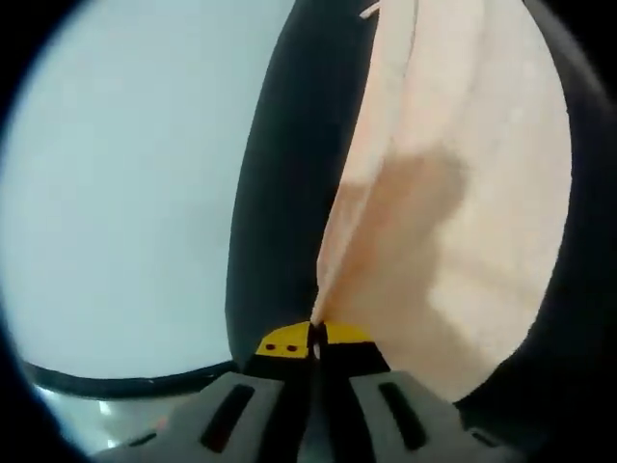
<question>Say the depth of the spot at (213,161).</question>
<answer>326 millimetres</answer>
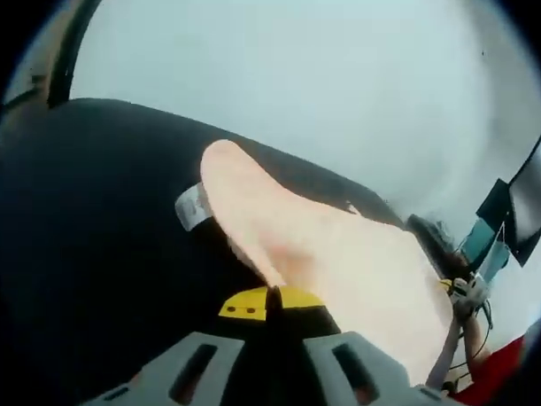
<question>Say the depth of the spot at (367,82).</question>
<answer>449 millimetres</answer>
